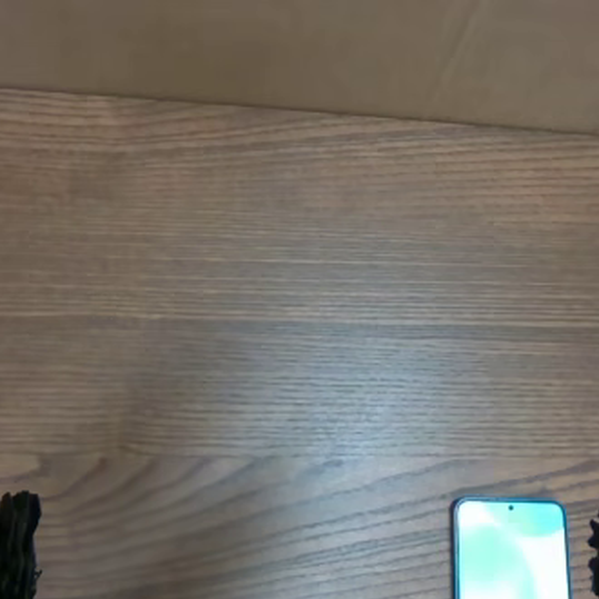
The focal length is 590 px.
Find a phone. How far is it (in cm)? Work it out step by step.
Location: (510, 547)
Endpoints: (454, 575), (567, 575)
Apparent span = 567 - 454 = 113 px
Actual span ≈ 7.4 cm
Distance = focal length · actual span / apparent span = 590 · 7.4 / 113 = 38.6 cm
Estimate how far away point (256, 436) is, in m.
0.381
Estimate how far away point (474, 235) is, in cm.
43.8
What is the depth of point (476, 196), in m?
0.446
